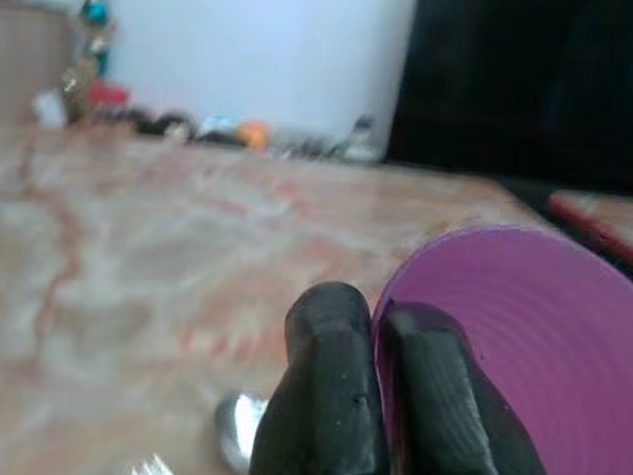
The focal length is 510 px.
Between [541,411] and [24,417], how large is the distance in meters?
0.270

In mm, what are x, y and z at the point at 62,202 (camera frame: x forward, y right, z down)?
(561, -281, -38)

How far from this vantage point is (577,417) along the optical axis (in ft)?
0.385

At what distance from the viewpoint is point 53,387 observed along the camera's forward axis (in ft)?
0.973

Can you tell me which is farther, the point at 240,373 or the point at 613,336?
the point at 240,373

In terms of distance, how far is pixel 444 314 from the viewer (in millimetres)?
86

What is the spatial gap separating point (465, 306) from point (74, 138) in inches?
34.04

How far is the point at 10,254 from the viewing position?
43.6 centimetres

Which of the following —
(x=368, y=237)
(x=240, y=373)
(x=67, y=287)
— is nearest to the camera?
(x=240, y=373)

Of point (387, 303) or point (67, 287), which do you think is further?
point (67, 287)

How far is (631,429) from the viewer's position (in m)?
0.106

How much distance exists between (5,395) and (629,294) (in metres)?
0.315

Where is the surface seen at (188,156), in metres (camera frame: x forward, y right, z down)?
(0.836, -0.209, -0.132)

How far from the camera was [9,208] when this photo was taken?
20.74 inches

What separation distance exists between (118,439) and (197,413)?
45 mm

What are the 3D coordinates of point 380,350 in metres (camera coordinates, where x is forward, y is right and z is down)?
(0.088, 0.012, 0.020)

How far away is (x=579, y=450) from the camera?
0.114m

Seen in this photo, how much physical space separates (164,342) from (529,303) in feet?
0.937

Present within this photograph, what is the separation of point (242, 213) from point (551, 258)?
1.691ft

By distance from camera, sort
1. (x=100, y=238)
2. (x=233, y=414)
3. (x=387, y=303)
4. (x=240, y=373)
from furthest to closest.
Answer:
(x=100, y=238), (x=240, y=373), (x=233, y=414), (x=387, y=303)

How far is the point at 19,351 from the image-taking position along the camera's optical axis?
322mm

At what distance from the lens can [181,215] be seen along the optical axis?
22.73 inches

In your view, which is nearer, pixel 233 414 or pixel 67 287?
pixel 233 414
